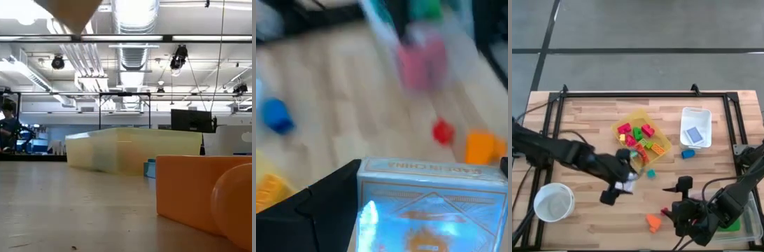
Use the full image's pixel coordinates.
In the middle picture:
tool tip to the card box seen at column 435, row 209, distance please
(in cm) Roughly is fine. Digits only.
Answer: 2
